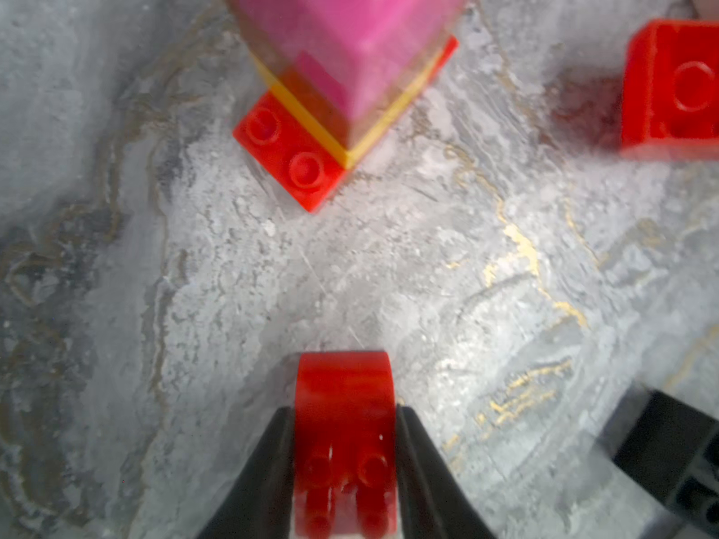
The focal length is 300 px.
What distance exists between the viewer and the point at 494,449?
120mm

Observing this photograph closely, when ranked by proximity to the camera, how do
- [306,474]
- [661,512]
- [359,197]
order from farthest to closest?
[661,512]
[359,197]
[306,474]

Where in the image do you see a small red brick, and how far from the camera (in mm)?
[346, 444], 88 mm

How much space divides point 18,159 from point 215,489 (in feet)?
0.43

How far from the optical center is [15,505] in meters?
0.11

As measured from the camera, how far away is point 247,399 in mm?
111

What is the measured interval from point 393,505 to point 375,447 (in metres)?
0.01

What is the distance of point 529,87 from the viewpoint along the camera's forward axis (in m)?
0.10

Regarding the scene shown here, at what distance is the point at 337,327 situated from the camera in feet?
0.36

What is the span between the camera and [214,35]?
9.7cm

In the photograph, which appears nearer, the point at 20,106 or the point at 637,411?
the point at 20,106

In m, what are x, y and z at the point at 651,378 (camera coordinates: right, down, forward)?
(0.111, 0.039, 0.121)

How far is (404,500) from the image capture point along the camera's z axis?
83mm

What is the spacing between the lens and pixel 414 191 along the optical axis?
0.350ft

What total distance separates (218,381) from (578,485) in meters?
0.14

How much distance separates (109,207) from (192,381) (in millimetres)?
64

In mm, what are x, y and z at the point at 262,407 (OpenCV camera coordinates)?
(-36, 47, 112)

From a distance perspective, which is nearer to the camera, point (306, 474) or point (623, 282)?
point (306, 474)
